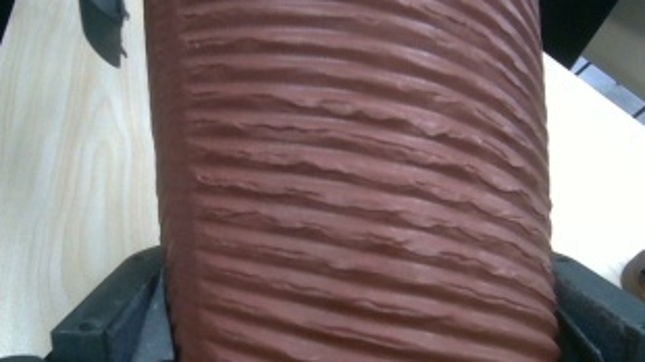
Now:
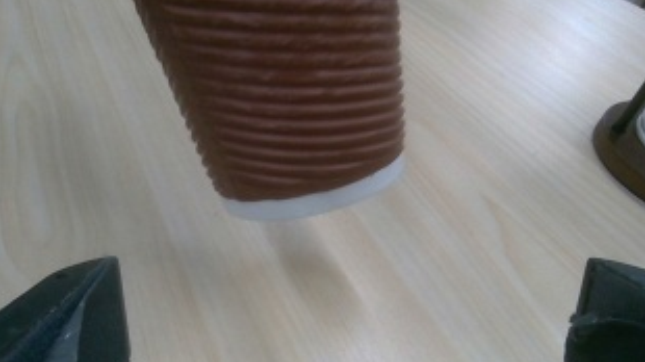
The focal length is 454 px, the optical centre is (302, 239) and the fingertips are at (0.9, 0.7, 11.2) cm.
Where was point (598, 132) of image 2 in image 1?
[627, 272]
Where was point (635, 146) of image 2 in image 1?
out of view
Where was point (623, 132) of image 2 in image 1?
out of view
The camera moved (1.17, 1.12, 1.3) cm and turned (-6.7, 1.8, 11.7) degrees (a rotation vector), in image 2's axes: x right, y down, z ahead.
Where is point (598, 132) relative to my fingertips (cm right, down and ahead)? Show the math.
Same point in image 1: (627, 272)
Lens distortion: small
Without the rotation = (627, 272) rotated by (6.7, -1.8, -11.7) degrees = (603, 155)
Parallax in y = 155 - 132 = 23 px
Pixels from centre = 155 - 239 = -84 px
Depth = (focal length · move down - pixels from centre · move ahead) / parallax = (454 · 1.12 - (-84) · 1.3) / 23 = (508.48 - (-109.2)) / 23 = 617.68 / 23 = 26.9 cm
Right of the camera ≈ 17.7 cm
Down from the camera ≈ -6.4 cm
Offset = (right, down, depth) - fingertips = (17.7, -6.4, 26.9) - (0.9, 0.7, 11.2) = (16.8, -7.1, 15.7) cm
Between the fingers? no
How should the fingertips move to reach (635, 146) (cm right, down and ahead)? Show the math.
Same point in image 1: out of view, so can't triangulate
Estimated depth ≈ 24.9 cm
Right of the camera ≈ 18.5 cm
Down from the camera ≈ -5.1 cm
Offset = (right, down, depth) - fingertips = (18.5, -5.1, 24.9) - (0.9, 0.7, 11.2) = (17.6, -5.8, 13.7) cm
Between the fingers? no
